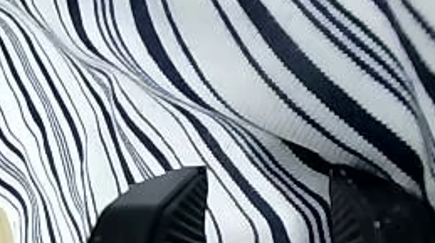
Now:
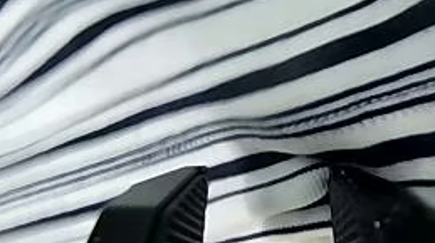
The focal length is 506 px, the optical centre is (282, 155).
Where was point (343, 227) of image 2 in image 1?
on the gripper
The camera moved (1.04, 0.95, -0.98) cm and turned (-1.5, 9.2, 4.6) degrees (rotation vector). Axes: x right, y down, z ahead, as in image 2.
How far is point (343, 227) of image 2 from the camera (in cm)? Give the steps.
Match in image 1: it moves with the camera, so can't triangulate
Depth ≈ 7.7 cm
